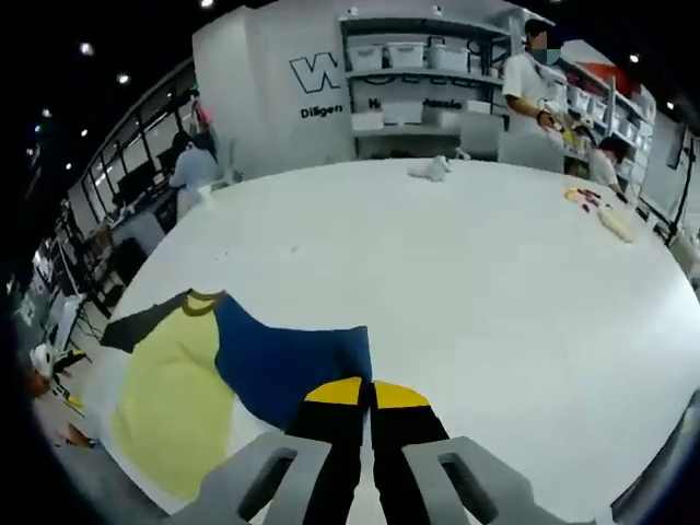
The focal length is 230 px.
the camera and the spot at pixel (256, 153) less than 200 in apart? yes
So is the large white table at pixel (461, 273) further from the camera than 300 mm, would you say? yes
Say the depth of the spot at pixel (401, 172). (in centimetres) approx. 76.7 cm
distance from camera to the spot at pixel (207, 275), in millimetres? approx. 477 mm
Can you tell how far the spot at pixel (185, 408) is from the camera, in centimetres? approx. 24.3 cm
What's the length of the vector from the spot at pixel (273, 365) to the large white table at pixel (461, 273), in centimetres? approx. 34.5 cm
